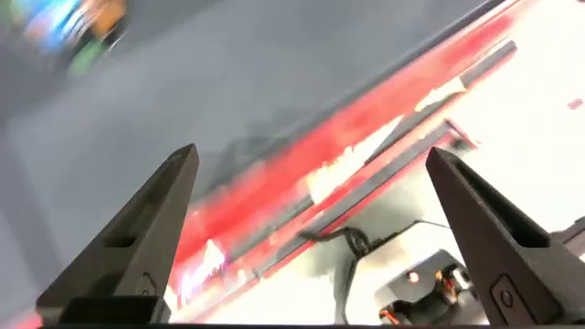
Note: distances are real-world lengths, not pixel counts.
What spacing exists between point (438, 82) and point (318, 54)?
0.106 metres

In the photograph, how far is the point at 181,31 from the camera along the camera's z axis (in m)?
0.240

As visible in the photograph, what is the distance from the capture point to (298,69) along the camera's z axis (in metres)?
0.225

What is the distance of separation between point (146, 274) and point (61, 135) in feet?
0.640

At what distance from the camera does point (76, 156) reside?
0.210 meters

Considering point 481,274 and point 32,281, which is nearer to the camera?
point 481,274

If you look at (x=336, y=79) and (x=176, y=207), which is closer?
(x=176, y=207)

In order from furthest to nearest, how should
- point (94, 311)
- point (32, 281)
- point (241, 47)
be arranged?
point (241, 47), point (32, 281), point (94, 311)

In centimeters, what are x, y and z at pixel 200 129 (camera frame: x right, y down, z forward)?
(-6.5, -3.0, 21.3)

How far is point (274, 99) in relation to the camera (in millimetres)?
218

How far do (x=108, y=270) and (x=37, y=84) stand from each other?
240 millimetres

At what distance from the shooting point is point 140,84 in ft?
0.743

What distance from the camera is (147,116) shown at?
218 mm

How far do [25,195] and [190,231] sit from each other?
118 millimetres

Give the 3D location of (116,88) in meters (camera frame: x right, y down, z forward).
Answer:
(-0.133, -0.063, 0.226)

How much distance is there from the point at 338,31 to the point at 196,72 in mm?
115

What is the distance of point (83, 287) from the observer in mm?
65

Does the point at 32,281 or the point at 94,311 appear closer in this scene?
the point at 94,311

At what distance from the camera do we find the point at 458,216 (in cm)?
10.4

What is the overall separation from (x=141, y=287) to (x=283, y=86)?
17.5 centimetres

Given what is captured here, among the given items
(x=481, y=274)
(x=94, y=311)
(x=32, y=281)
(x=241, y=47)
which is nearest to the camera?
(x=94, y=311)

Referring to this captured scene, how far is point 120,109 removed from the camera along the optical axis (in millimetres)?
220

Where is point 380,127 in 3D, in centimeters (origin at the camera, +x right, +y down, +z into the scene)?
(7.1, -3.5, 23.9)
